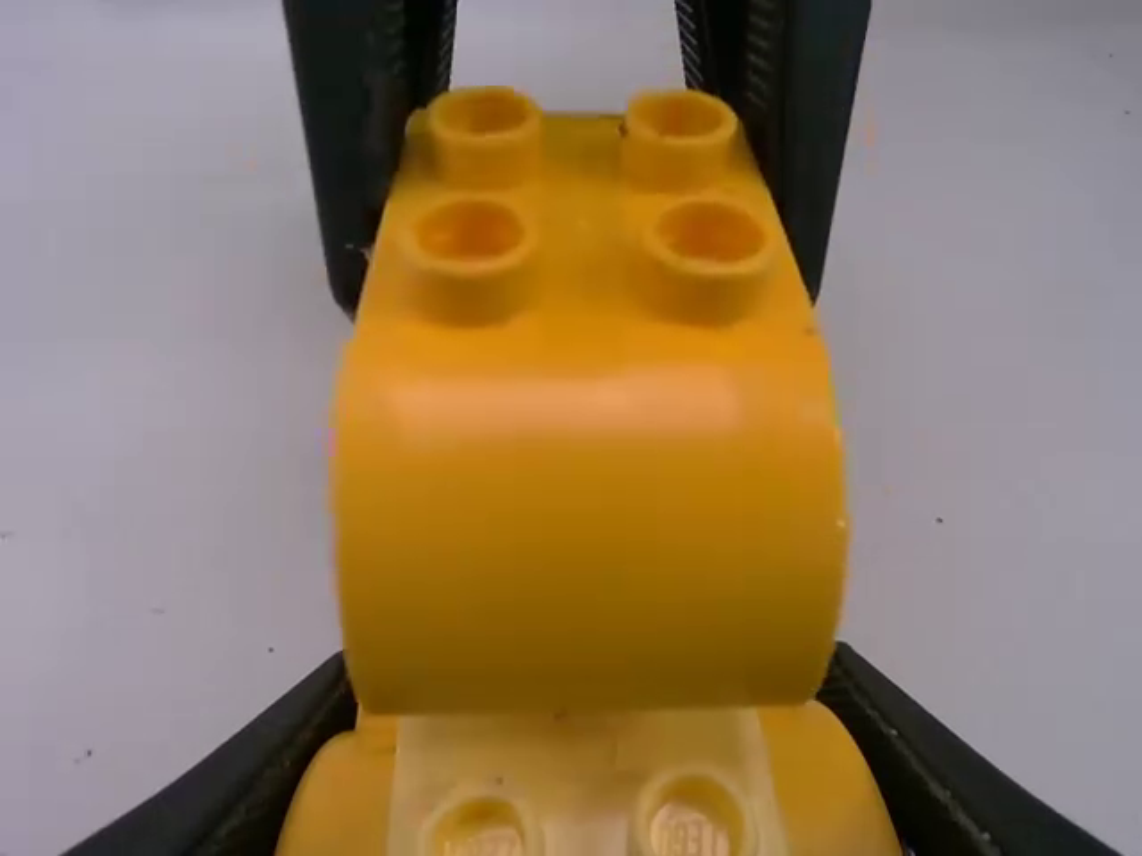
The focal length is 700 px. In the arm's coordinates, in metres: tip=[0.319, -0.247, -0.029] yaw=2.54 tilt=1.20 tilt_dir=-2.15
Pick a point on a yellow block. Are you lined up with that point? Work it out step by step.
Yellow block: pixel (589, 503)
Spot straight below the gripper: (589, 687)
Gap right in the picture ≈ 0.004 m
Gap up in the picture ≈ -0.011 m, after correcting for the viewing angle (in raw pixels, the point is above the landing spot)
Picture right, in the arm's axes = (cos(yaw), sin(yaw)) = (cos(2.54), sin(2.54)) = (-0.824, 0.566)
Picture up, in the arm's axes = (-sin(yaw), cos(yaw)) = (-0.566, -0.824)
Move = gap right * picture right + gap up * picture up = 0.004 * (-0.824, 0.566) + (-0.011) * (-0.566, -0.824) = (0.003, 0.011) m
Target = tip + move = (0.319, -0.247) + (0.003, 0.011) = (0.322, -0.236) m
Distance to move = sqrt(0.003^2 + 0.011^2) = 0.011 m
Lined up (within 0.02 m)? 0.011 < 0.02, so yes
